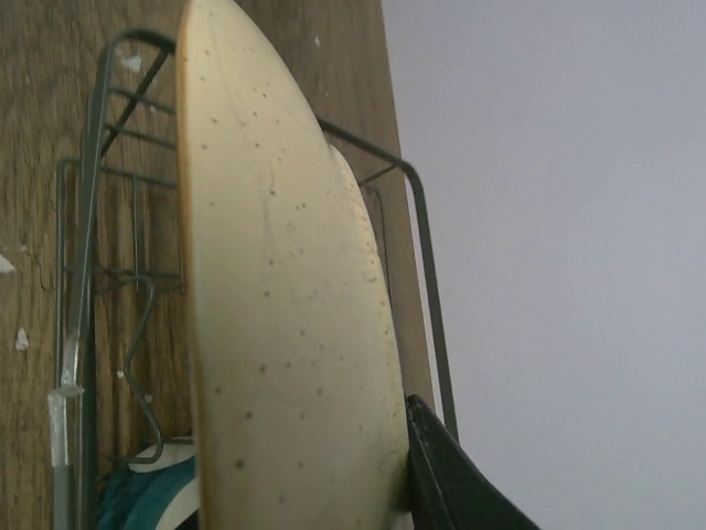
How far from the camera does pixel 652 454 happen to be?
0.392 m

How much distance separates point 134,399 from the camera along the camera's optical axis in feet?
0.836

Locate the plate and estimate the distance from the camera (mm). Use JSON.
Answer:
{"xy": [282, 320], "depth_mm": 55}

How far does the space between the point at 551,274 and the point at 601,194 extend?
0.095 meters

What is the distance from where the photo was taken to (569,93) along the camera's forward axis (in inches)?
18.36

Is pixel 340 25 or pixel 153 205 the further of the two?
pixel 340 25

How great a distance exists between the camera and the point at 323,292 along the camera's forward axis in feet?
0.212

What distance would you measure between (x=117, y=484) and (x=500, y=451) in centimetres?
39.8

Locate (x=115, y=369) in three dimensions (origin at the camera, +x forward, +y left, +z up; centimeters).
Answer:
(24.9, 13.8, -6.1)

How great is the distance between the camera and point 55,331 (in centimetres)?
22.9

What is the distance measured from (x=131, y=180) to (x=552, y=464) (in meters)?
0.470

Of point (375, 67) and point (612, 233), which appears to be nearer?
point (612, 233)

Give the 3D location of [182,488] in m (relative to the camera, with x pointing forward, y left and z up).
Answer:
(0.197, 0.078, -0.103)

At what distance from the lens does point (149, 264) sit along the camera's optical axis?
0.278 m

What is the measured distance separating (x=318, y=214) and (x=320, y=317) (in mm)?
19

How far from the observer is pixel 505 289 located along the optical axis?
1.610 feet

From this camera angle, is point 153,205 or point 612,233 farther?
point 612,233

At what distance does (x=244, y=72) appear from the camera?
7.1 centimetres
